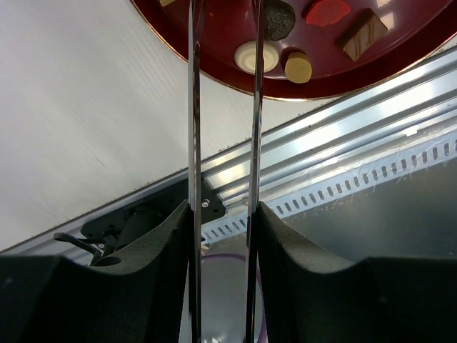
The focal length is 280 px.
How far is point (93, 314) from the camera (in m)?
0.041
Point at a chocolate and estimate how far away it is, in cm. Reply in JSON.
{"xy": [367, 28], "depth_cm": 22.0}
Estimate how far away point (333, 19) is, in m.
0.218
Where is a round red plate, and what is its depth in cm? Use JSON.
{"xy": [419, 25], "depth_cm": 23.1}
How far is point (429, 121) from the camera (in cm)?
29.0
